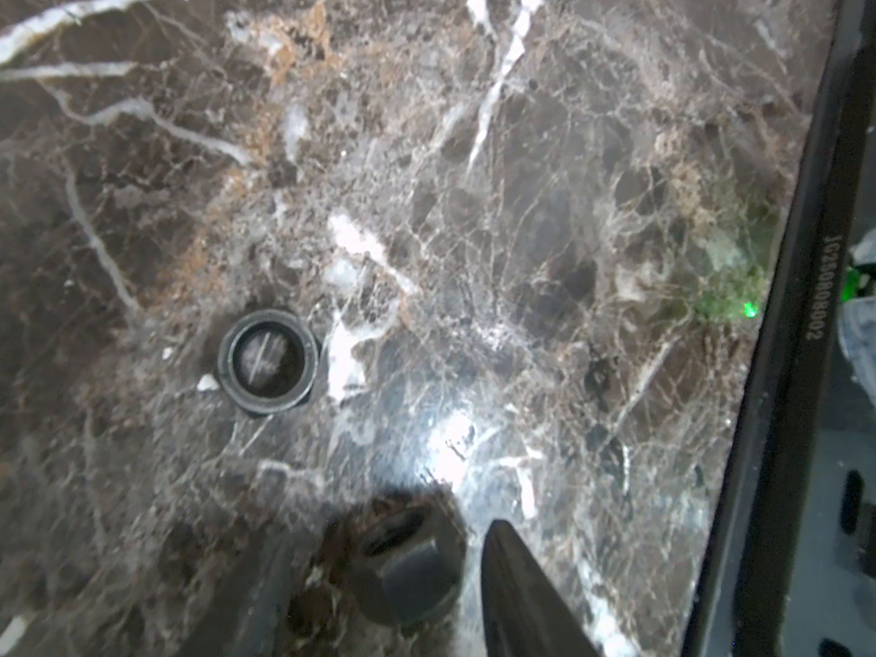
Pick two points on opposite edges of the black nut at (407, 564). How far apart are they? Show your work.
Physical span ~ 2.1 cm
Opposite edges: (389, 516), (429, 618)
Span in pixels = sqrt((429 - 389)**2 + (618 - 516)**2) = 110 px
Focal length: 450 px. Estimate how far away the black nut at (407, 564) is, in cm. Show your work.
Depth = focal length * physical span / span in pixels = 450 * 2.1 / 110 = 8.6 cm
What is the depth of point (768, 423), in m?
0.130
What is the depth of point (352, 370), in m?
0.109
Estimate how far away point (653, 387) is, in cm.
12.6
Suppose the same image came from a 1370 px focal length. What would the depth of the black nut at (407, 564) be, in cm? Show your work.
Depth = focal length * physical span / span in pixels = 1370 * 2.1 / 110 = 26.2 cm
